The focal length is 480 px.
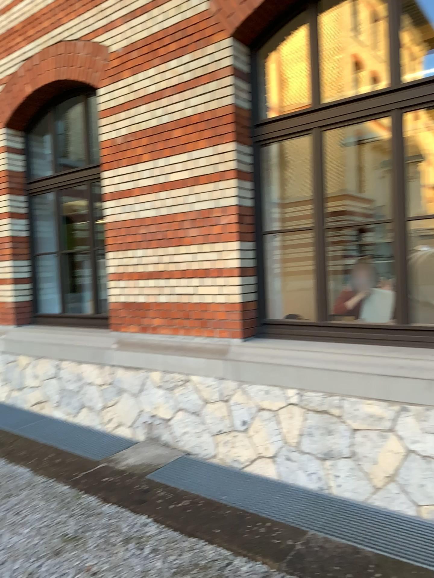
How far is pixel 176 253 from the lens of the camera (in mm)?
4148

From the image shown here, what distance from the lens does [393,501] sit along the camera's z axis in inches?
118

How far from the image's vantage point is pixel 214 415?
3846 mm

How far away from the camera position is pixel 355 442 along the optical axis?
10.3 feet

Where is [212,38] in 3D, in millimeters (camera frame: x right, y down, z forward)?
(-28, -1953, 3828)

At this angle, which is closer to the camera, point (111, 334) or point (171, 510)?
point (171, 510)

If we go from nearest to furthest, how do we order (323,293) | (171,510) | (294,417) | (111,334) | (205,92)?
1. (171,510)
2. (294,417)
3. (323,293)
4. (205,92)
5. (111,334)

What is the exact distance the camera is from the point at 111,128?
180 inches

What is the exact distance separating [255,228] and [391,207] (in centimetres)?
107

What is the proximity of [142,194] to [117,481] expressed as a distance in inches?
94.9

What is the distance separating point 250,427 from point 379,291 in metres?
1.48

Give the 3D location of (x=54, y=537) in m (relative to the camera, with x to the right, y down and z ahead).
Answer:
(-0.95, 1.50, 2.82)

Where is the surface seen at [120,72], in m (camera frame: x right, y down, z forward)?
(-0.90, -1.98, 4.51)

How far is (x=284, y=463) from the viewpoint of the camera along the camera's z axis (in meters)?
3.45

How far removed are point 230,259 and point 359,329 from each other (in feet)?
3.67

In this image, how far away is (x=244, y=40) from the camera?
3820 millimetres

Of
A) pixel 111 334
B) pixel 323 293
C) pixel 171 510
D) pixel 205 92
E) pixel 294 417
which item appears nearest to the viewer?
pixel 171 510

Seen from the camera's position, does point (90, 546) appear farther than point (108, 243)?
No

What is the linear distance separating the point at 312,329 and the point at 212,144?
5.48 ft

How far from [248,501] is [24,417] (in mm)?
2682

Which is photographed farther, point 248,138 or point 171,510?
point 248,138

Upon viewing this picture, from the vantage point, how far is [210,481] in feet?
11.2

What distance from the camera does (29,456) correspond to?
3900mm
